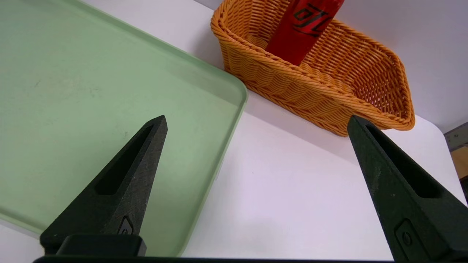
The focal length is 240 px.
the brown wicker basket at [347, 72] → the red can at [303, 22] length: 19.2cm
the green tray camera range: 27.7cm
